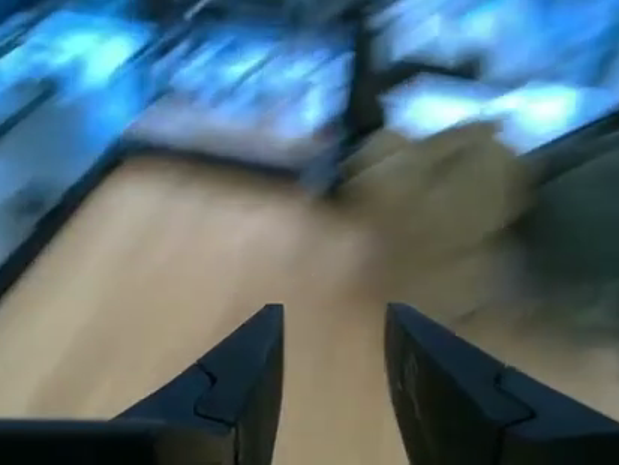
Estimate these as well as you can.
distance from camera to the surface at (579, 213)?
That's 516mm.
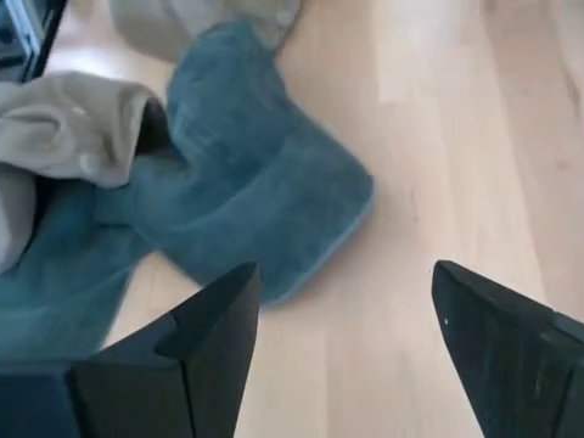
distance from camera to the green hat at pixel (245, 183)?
That's 278mm.
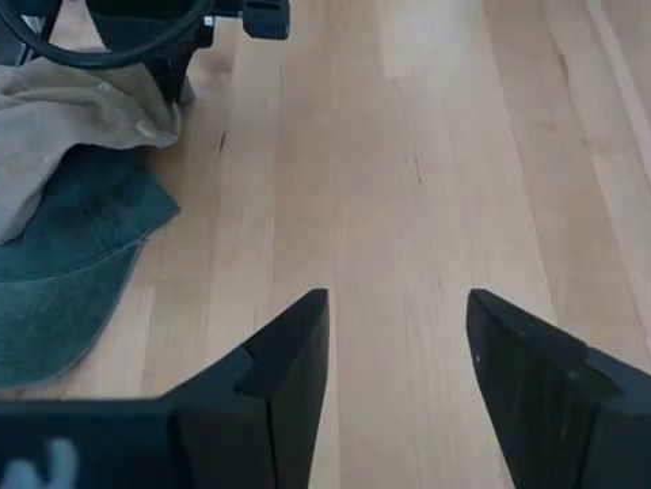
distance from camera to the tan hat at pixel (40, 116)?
That's 314mm.
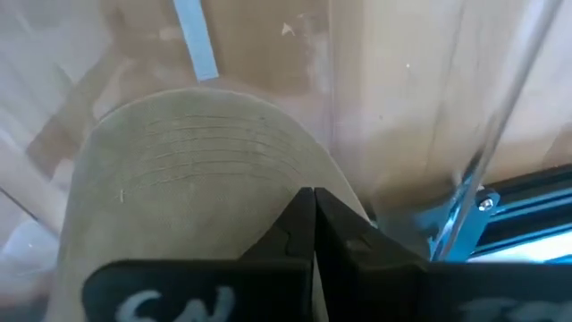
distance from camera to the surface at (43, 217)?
That's 160mm.
